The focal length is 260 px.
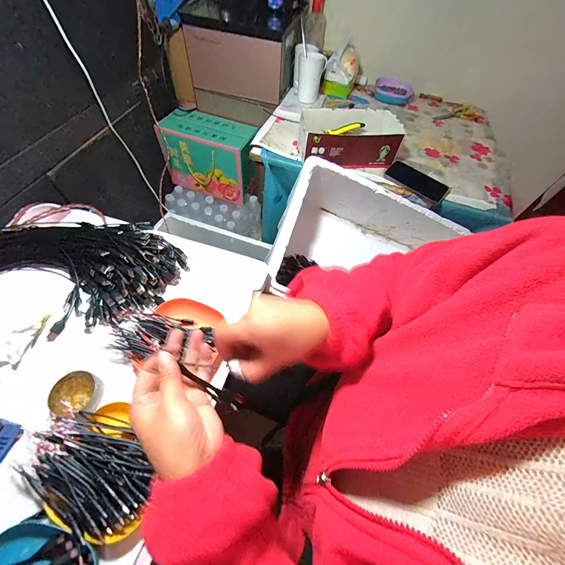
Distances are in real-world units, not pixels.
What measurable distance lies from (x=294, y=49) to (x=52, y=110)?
0.69 metres

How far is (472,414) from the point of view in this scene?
172mm

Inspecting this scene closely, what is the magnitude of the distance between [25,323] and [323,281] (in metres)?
0.52

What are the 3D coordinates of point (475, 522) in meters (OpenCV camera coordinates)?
(0.122, 0.152, 0.167)

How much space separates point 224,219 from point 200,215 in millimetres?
102

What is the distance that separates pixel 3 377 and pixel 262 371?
456mm

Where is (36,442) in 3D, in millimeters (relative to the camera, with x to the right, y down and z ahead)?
(-319, 207, 341)

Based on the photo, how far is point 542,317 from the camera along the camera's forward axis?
17.4cm

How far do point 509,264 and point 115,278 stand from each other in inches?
22.40

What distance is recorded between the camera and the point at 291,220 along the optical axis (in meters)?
0.62

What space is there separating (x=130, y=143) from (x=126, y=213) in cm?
23.3

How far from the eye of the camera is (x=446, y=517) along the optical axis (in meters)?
0.18

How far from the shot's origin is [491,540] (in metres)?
0.16

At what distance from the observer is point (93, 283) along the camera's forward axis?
49.8 cm

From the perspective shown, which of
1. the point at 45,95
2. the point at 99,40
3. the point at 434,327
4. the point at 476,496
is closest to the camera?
the point at 476,496

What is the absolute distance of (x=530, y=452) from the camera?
163 millimetres

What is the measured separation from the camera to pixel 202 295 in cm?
54.0

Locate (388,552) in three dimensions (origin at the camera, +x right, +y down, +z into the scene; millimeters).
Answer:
(70, 178, 174)

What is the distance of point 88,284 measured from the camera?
499 millimetres

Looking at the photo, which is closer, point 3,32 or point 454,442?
point 454,442

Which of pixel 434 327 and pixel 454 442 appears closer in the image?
pixel 454 442

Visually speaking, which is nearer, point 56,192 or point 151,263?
point 151,263

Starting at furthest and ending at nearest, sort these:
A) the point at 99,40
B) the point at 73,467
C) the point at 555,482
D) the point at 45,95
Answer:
the point at 99,40
the point at 45,95
the point at 73,467
the point at 555,482
